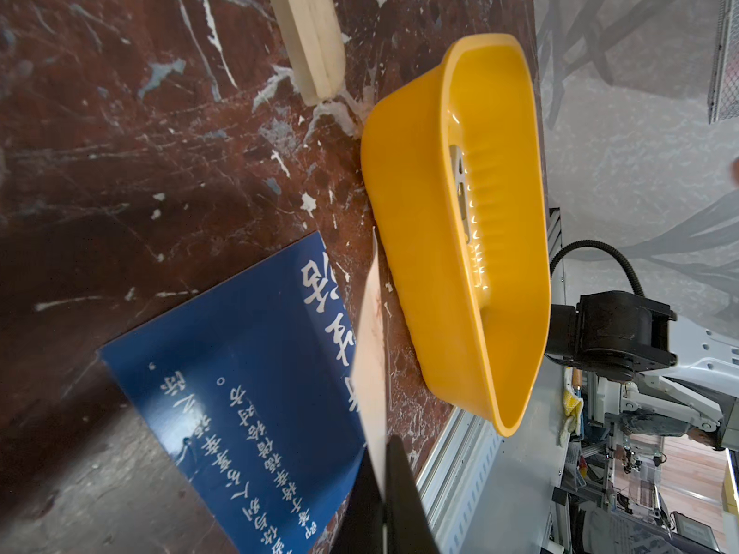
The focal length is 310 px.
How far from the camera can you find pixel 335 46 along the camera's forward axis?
0.515 ft

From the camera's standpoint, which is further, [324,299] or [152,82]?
[324,299]

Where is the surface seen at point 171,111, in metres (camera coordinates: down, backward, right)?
(-0.057, -0.117, -0.072)

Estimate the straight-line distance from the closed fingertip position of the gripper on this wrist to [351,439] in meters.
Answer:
0.10

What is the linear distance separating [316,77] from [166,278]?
0.353 feet

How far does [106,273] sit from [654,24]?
69.7cm

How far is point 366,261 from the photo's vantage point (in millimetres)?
198

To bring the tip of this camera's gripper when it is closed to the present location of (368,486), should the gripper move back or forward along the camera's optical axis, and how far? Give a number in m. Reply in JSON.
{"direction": "back", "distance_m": 0.022}

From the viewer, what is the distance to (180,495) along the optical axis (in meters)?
0.12

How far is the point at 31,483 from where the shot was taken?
9.5 centimetres

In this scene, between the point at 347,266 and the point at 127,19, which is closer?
the point at 127,19

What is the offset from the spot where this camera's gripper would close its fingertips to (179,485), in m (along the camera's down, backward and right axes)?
(0.025, -0.027, -0.077)

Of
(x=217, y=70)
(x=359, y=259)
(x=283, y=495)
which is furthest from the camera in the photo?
(x=359, y=259)

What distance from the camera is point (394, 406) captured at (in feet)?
0.74

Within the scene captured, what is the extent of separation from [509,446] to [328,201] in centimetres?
41.6

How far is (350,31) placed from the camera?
18.0cm

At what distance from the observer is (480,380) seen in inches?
7.47

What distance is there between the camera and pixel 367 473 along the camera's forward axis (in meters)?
0.08

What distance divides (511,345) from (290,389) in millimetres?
228

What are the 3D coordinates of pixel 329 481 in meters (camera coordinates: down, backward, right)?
(0.108, -0.177, -0.022)

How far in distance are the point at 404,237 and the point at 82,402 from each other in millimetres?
147

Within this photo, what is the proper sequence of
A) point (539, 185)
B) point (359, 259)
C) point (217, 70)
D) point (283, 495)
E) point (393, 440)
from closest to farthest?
point (393, 440) → point (217, 70) → point (283, 495) → point (359, 259) → point (539, 185)

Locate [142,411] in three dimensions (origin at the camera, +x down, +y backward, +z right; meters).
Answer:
(0.044, -0.113, -0.079)

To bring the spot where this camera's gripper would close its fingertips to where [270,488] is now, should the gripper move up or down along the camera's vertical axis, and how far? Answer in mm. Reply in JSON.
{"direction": "down", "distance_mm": 44}

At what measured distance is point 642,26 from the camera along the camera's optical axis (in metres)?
0.44

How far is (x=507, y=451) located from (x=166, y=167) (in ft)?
1.56

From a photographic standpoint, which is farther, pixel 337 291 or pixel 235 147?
pixel 337 291
